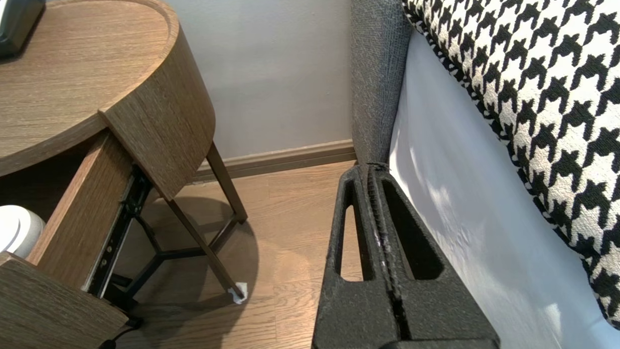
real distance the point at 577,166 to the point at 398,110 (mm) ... 311
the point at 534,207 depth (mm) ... 245
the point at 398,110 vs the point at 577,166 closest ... point at 577,166
